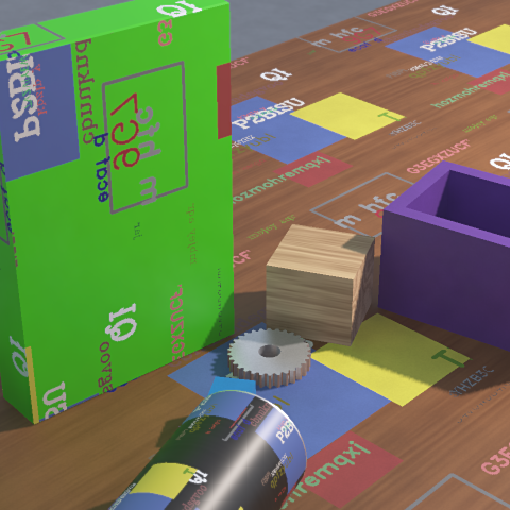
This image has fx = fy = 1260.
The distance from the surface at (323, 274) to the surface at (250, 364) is 57 millimetres.
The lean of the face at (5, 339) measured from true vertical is 0°.
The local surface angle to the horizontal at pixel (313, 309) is 90°.
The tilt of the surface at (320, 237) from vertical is 90°.
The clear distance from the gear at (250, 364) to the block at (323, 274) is 6 millimetres.
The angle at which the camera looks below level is 30°.
